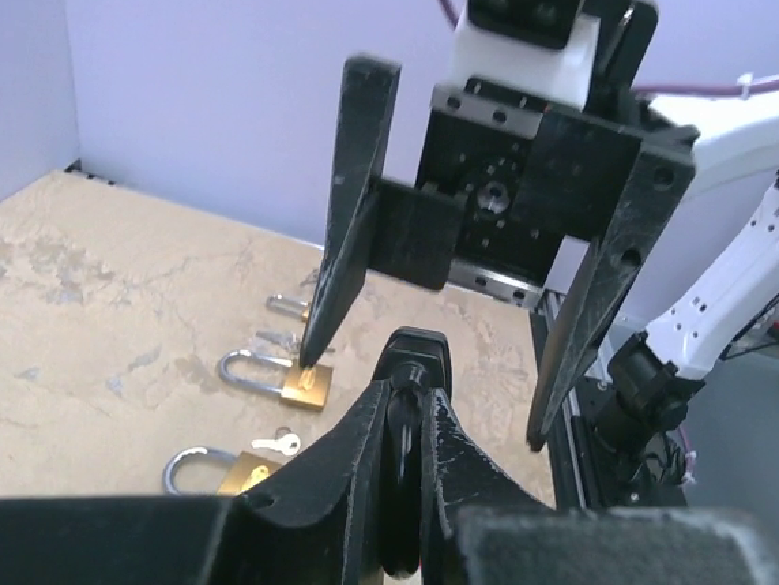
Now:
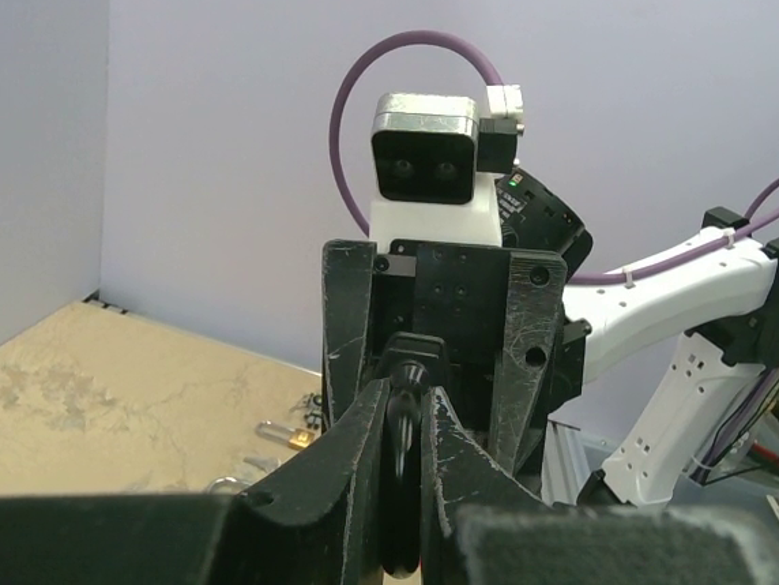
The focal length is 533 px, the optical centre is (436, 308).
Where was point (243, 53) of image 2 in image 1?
out of view
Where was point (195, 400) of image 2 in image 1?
[198, 274]
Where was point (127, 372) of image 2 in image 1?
[122, 246]
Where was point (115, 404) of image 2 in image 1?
[112, 277]
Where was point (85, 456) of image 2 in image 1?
[87, 329]
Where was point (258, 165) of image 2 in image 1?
[247, 4]
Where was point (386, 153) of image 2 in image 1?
moved
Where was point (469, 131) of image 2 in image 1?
moved
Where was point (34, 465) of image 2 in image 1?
[34, 339]
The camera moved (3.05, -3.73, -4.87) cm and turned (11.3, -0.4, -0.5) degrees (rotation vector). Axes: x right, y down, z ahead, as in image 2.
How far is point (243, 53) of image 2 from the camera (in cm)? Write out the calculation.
Same point in image 1: out of view, so can't triangulate
Estimated depth ≈ 69.6 cm
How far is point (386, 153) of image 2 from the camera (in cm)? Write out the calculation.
Same point in image 1: it moved, so can't triangulate
Estimated depth ≈ 21.6 cm
